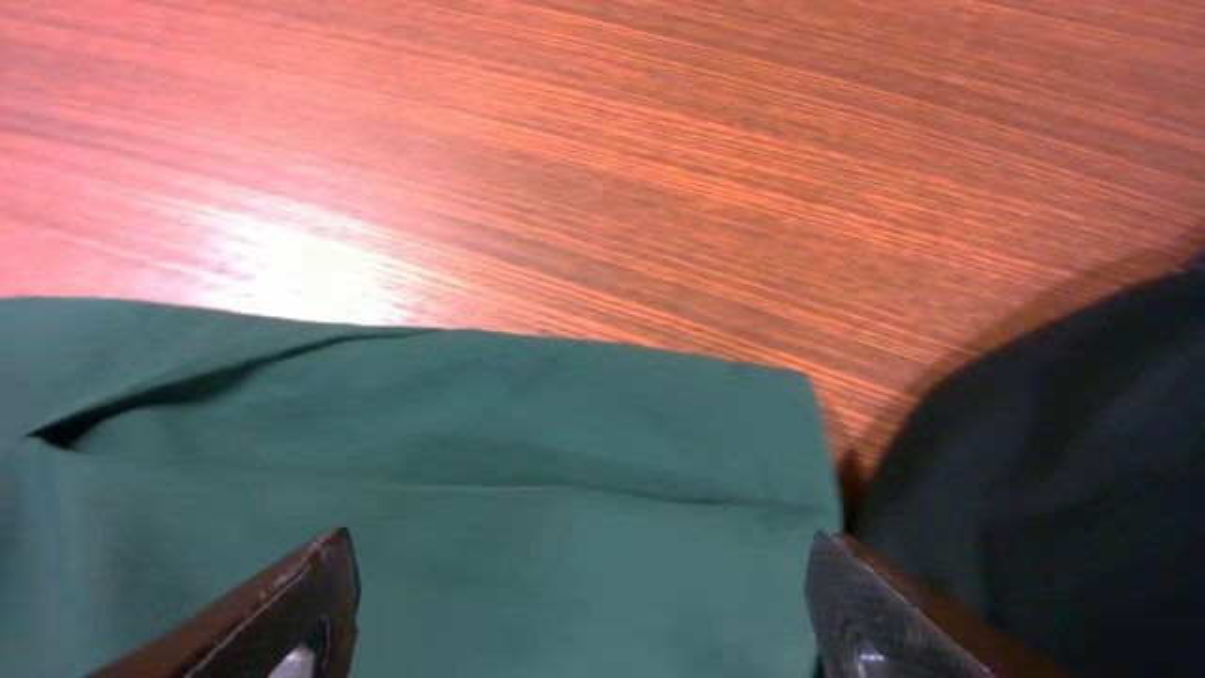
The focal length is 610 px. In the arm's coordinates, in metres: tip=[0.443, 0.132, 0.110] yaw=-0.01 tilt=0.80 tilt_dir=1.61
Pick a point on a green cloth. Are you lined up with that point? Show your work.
Green cloth: at (575, 486)
Spot straight below the gripper: (613, 569)
Error right in the image: about -0.013 m
Error up in the image: about 0.027 m
Image right, in the arm's axes = (cos(yaw), sin(yaw)) = (cos(-0.01), sin(-0.01)) = (1.000, -0.010)
Image up, in the arm's axes = (-sin(yaw), cos(yaw)) = (0.010, 1.000)
Move = error right * image right + error up * image up = -0.013 * (1.000, -0.010) + 0.027 * (0.010, 1.000) = (-0.013, 0.027) m
Target = tip + move = (0.443, 0.132) + (-0.013, 0.027) = (0.430, 0.159) m
Length of the move = sqrt((-0.013)^2 + 0.027^2) = 0.030 m
Lined up (within 0.02 m)? 0.030 >= 0.02, so no
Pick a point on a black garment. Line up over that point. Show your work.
Black garment: at (1036, 505)
Spot straight below the gripper: (613, 569)
Error right in the image: about 0.124 m
Error up in the image: about 0.017 m
Image right, in the arm's axes = (cos(yaw), sin(yaw)) = (cos(-0.01), sin(-0.01)) = (1.000, -0.010)
Image up, in the arm's axes = (-sin(yaw), cos(yaw)) = (0.010, 1.000)
Move = error right * image right + error up * image up = 0.124 * (1.000, -0.010) + 0.017 * (0.010, 1.000) = (0.124, 0.016) m
Target = tip + move = (0.443, 0.132) + (0.124, 0.016) = (0.567, 0.148) m
Length of the move = sqrt(0.124^2 + 0.016^2) = 0.125 m
Already lined up (within 0.02 m)? 0.125 >= 0.02, so no
